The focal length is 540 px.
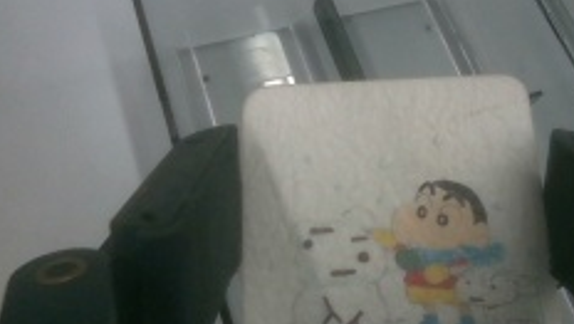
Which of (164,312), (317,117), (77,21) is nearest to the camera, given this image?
(164,312)

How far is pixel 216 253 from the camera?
79mm

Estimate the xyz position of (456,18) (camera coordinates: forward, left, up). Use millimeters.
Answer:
(207, -68, 58)

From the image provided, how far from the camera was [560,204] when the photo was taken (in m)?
0.081

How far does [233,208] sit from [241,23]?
0.116 m

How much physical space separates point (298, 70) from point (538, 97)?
0.277 ft

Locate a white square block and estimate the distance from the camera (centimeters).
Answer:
(377, 191), 8.7 centimeters

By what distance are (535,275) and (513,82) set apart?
0.033 metres

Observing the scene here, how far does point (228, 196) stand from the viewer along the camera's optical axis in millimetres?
86

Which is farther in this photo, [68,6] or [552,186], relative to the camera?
[68,6]

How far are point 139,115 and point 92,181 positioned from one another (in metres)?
0.026

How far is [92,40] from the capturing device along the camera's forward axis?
0.633 ft

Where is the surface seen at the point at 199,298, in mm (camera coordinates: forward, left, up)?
(74, 11, -18)

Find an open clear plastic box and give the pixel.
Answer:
(340, 28)

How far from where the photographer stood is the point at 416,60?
20.0cm

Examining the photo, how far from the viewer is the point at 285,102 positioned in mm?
92

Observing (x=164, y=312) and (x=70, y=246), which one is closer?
(x=164, y=312)

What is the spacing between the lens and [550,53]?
16.8 centimetres

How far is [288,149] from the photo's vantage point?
3.55 inches
